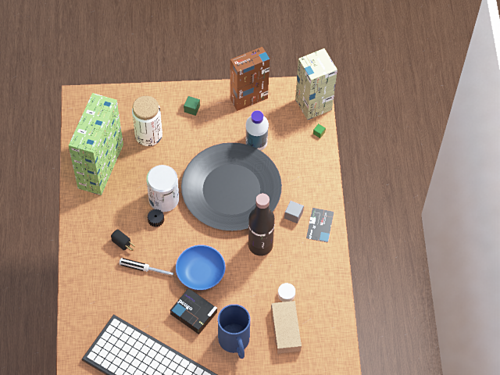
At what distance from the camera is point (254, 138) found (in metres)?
3.139

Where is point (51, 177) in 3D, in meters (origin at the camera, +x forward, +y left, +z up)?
(4.102, 0.637, 0.031)

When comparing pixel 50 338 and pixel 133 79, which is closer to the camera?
pixel 50 338

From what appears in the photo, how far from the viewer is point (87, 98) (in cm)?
326.1

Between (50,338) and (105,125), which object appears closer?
(105,125)

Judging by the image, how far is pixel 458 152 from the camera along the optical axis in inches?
135.20

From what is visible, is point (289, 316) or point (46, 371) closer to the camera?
point (289, 316)

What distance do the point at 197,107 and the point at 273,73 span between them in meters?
1.119

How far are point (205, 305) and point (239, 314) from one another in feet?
0.317

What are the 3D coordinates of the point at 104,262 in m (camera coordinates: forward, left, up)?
(3.038, 0.347, -0.180)

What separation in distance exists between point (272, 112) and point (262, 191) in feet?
0.767

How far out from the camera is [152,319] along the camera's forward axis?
2969 millimetres

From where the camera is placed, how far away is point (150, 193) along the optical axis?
3044 millimetres

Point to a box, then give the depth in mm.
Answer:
(193, 311), 2950 mm

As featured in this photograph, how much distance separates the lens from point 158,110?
10.139 ft

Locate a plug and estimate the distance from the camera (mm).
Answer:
(121,240), 3028 mm

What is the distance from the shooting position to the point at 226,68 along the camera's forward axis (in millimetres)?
4314

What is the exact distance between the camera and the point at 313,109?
126.21 inches

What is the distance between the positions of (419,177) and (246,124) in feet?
3.763
